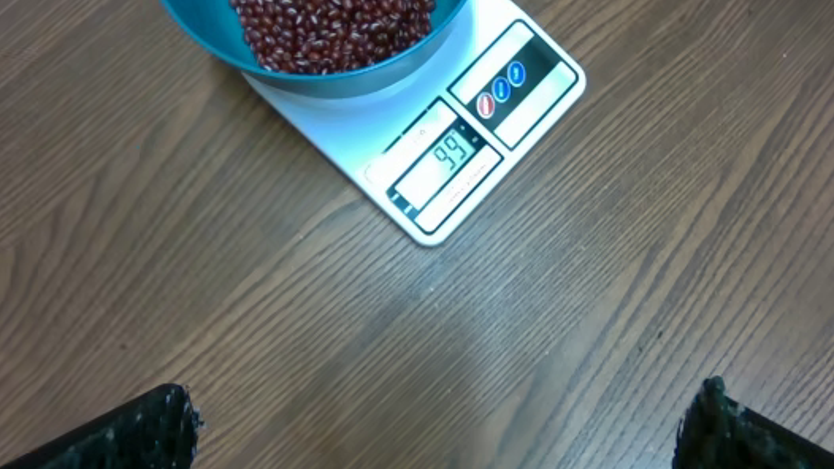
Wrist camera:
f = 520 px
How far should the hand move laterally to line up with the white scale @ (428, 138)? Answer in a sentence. It's 0.011 m to the left.
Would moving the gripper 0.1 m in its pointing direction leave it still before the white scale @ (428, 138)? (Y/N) Y
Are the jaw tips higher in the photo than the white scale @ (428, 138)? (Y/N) N.
